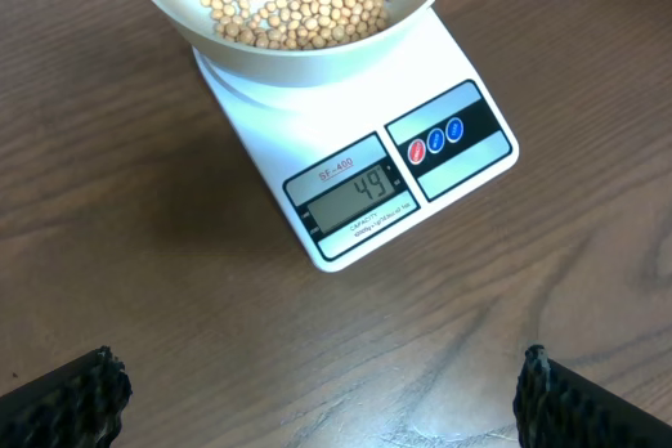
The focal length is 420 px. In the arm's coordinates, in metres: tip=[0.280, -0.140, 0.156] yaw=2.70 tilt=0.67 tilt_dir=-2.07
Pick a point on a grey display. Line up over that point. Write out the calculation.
Grey display: at (366, 191)
Spot straight below the gripper: (310, 344)
Offset right in the image ≈ 0.032 m
Offset up in the image ≈ 0.091 m
Image right, in the arm's axes = (cos(yaw), sin(yaw)) = (cos(2.70), sin(2.70)) = (-0.904, 0.427)
Image up, in the arm's axes = (-sin(yaw), cos(yaw)) = (-0.427, -0.904)
Move = offset right × image right + offset up × image up = 0.032 × (-0.904, 0.427) + 0.091 × (-0.427, -0.904) = (-0.068, -0.069) m
Goal = tip + move = (0.280, -0.140) + (-0.068, -0.069) = (0.212, -0.209) m
Length of the move = √((-0.068)² + (-0.069)²) = 0.097 m
Lined up already (within 0.02 m)? 0.097 ≥ 0.02, so no
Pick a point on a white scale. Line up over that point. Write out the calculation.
White scale: at (375, 146)
Spot straight below the gripper: (310, 344)
Offset right in the image ≈ 0.038 m
Offset up in the image ≈ 0.119 m
Image right, in the arm's axes = (cos(yaw), sin(yaw)) = (cos(2.70), sin(2.70)) = (-0.904, 0.427)
Image up, in the arm's axes = (-sin(yaw), cos(yaw)) = (-0.427, -0.904)
Move = offset right × image right + offset up × image up = 0.038 × (-0.904, 0.427) + 0.119 × (-0.427, -0.904) = (-0.085, -0.091) m
Goal = tip + move = (0.280, -0.140) + (-0.085, -0.091) = (0.195, -0.231) m
Length of the move = √((-0.085)² + (-0.091)²) = 0.125 m
Lined up already (within 0.02 m)? 0.125 ≥ 0.02, so no
